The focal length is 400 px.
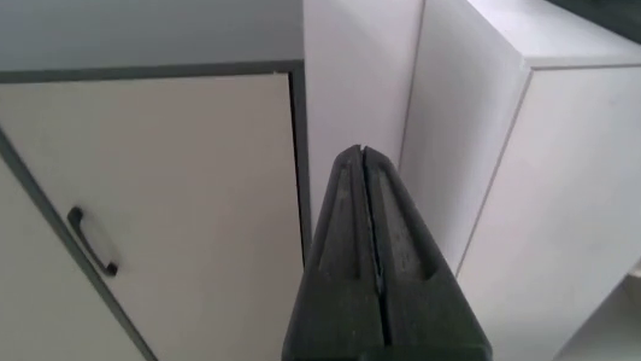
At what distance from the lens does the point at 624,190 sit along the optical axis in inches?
16.51

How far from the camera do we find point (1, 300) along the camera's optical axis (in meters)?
0.53

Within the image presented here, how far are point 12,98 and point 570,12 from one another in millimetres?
507

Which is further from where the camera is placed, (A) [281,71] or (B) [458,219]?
(B) [458,219]

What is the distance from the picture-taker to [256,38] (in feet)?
1.10

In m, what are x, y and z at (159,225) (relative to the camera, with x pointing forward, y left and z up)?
(0.422, 0.170, -0.047)

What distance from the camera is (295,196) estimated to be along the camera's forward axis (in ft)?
1.28

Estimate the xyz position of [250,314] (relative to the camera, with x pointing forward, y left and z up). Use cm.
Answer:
(55.4, 9.8, -18.6)

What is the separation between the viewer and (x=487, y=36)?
37.7 centimetres

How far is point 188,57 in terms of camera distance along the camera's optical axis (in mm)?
310

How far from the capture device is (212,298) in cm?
52.4

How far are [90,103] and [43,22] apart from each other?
0.11 m

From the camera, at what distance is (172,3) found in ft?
1.29

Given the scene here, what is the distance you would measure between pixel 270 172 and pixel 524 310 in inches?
18.91

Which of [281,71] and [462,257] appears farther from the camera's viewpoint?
[462,257]

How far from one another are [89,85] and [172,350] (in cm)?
47.4

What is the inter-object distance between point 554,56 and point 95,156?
399 mm

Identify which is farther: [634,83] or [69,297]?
[69,297]

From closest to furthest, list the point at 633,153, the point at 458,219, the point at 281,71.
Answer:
the point at 281,71 → the point at 633,153 → the point at 458,219

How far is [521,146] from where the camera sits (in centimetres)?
36.3

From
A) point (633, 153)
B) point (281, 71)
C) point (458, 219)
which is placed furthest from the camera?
point (458, 219)

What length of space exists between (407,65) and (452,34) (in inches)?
6.93

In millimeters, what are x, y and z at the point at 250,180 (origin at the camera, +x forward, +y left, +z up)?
(377, 67, -1)
